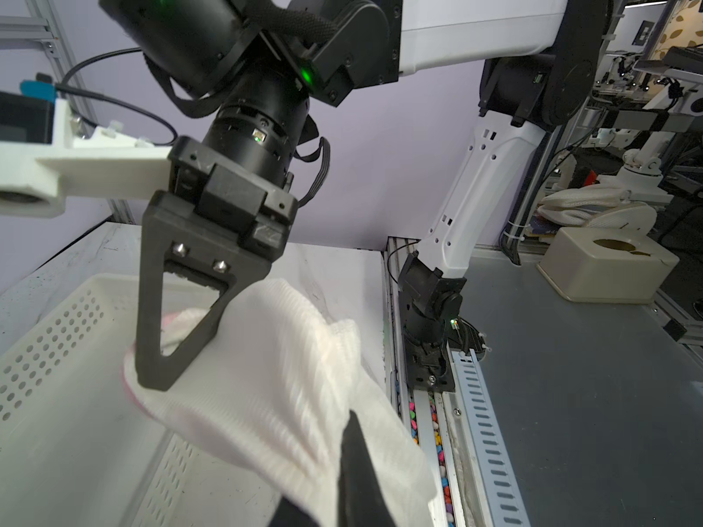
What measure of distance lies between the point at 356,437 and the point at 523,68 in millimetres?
356

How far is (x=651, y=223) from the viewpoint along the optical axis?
683 millimetres

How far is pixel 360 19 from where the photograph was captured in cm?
17.5

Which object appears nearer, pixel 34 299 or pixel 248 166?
pixel 248 166

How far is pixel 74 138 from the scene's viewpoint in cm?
13.6

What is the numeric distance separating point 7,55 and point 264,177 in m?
0.716

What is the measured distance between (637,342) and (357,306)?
51.7cm

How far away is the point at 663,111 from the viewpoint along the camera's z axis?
59.6cm

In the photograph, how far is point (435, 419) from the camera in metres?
0.426

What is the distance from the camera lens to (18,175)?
4.80 inches

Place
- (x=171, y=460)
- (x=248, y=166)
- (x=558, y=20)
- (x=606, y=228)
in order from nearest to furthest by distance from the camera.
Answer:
(x=248, y=166), (x=558, y=20), (x=171, y=460), (x=606, y=228)

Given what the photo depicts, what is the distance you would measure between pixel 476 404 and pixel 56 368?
603 mm

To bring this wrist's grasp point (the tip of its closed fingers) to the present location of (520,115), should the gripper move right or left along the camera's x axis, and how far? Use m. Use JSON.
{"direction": "right", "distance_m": 0.182}

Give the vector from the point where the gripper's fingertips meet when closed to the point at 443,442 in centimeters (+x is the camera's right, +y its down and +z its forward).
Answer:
(12.5, 17.2, 30.5)

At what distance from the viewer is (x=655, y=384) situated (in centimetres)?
50.4

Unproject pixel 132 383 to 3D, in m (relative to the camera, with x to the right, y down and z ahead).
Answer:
(-0.104, 0.053, 0.135)

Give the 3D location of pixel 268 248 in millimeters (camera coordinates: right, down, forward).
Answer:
(-44, -8, 154)

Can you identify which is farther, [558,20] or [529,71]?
[529,71]

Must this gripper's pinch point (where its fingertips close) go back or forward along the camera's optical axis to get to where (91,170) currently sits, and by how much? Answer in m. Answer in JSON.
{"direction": "forward", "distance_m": 0.040}

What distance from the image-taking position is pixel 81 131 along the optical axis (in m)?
0.140

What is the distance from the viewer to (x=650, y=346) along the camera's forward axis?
0.570 m

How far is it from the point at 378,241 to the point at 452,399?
42.9 centimetres

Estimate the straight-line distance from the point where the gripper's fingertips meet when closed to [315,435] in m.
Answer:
0.024

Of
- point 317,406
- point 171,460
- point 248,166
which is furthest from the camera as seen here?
point 171,460

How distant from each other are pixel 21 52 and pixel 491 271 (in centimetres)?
103.3

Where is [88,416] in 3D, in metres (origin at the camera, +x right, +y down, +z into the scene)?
(-0.343, 0.187, 0.370)

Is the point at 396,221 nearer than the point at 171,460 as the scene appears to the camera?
No
